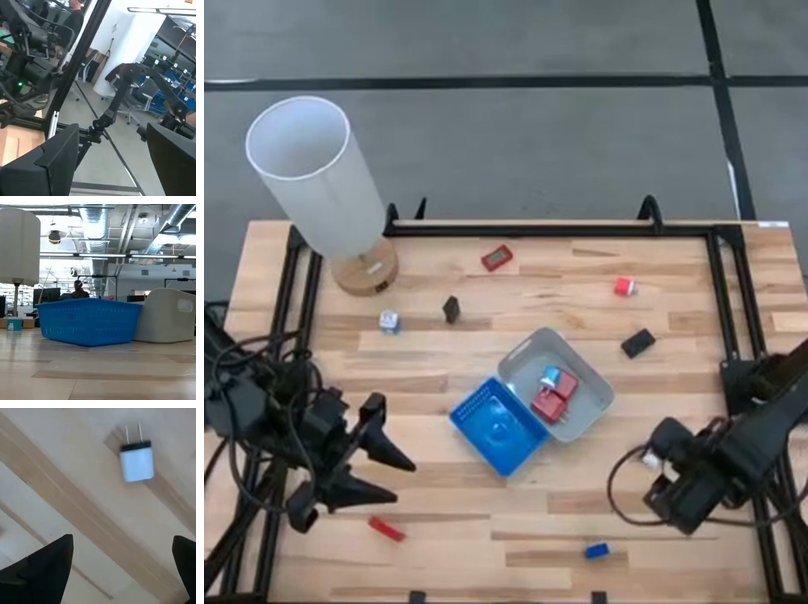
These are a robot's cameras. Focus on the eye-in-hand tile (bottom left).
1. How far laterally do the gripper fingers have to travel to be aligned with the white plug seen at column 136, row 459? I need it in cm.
1.7 centimeters right.
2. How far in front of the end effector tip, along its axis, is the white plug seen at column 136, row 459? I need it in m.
0.079 meters.
